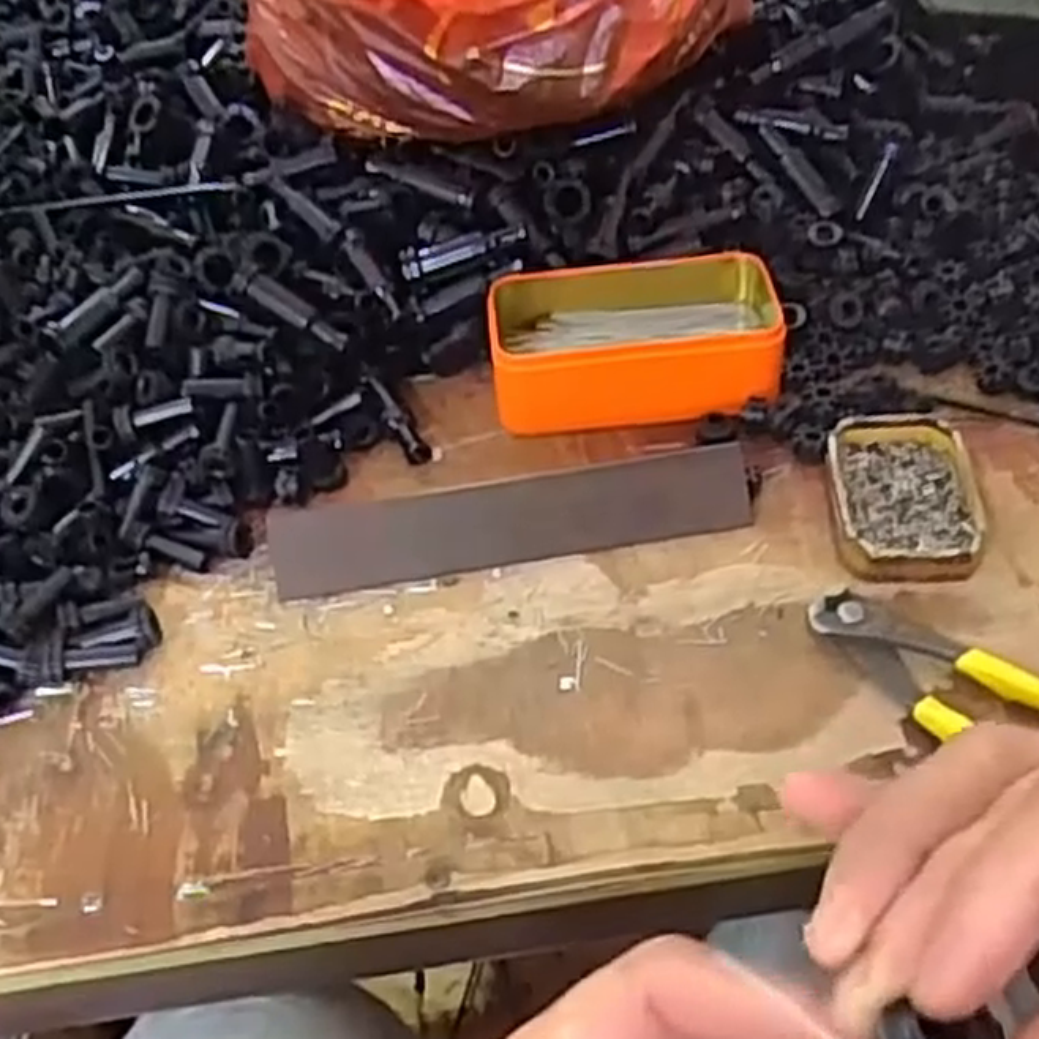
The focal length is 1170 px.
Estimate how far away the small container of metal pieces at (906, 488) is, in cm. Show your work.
Edges: (905, 414), (905, 581)
Actual size ≈ 7.6 cm
Size in pixels = 581 - 414 = 167 px
Depth = focal length × actual size / size in pixels = 1170 × 7.6 / 167 = 53.2 cm
